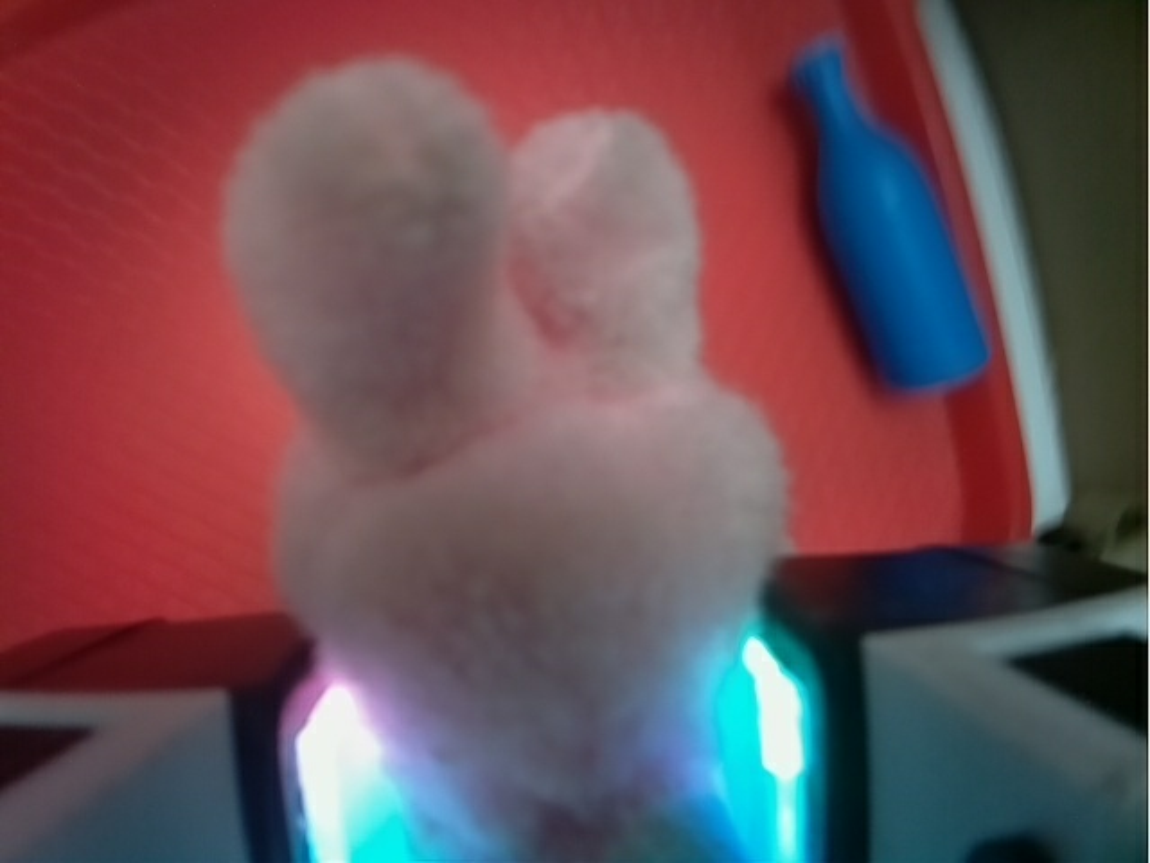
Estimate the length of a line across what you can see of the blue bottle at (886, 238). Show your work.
Actual size ≈ 12.1 cm
Endpoints: (817, 44), (941, 391)
Size in pixels = √((941 - 817)² + (391 - 44)²) = 368 px
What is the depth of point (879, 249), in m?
0.183
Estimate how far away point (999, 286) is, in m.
0.209
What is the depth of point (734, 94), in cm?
18.9
